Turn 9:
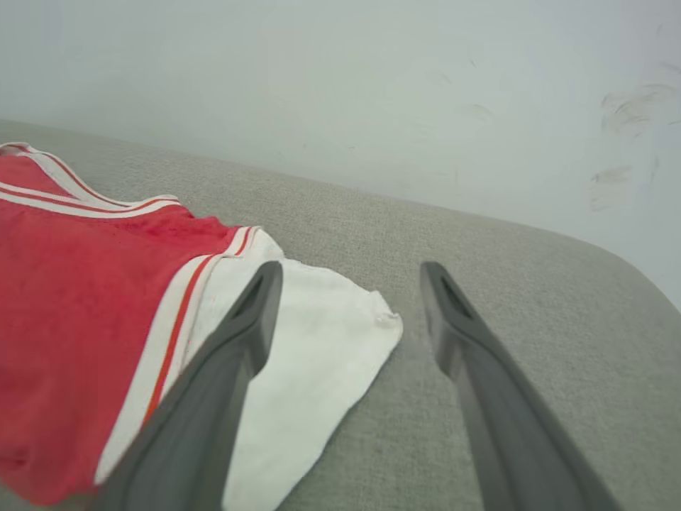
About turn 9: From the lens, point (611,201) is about 19.5 in away.
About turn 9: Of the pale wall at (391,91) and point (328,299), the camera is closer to point (328,299).
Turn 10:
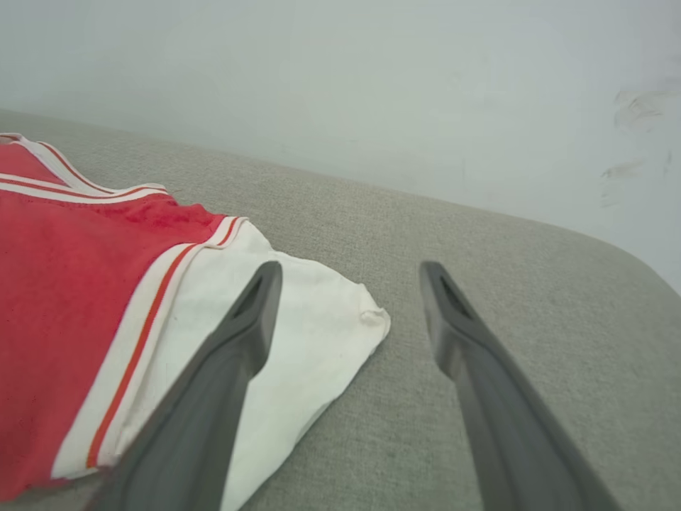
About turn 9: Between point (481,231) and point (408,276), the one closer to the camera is point (408,276).
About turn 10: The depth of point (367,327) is 7.4 in.
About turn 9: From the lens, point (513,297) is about 10.2 in away.
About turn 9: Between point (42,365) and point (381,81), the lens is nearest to point (42,365).
